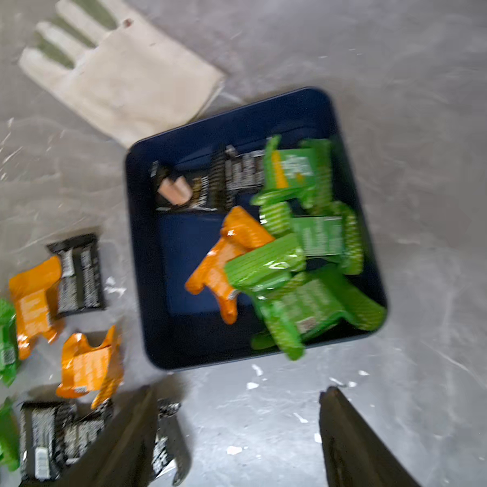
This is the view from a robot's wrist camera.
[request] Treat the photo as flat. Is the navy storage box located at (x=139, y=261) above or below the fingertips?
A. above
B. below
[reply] A
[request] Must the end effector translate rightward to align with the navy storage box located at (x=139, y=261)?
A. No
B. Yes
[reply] A
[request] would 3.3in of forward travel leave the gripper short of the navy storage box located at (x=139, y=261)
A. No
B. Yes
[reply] B
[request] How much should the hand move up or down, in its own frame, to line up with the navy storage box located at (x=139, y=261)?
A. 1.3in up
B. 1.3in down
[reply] B
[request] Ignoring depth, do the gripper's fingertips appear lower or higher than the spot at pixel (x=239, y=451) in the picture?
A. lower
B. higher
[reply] B
